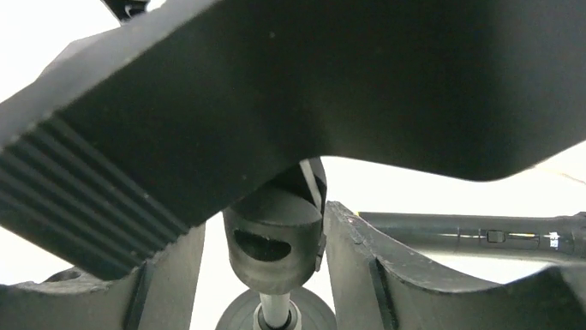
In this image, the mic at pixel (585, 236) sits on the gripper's right.
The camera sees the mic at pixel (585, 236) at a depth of 30.5 centimetres.
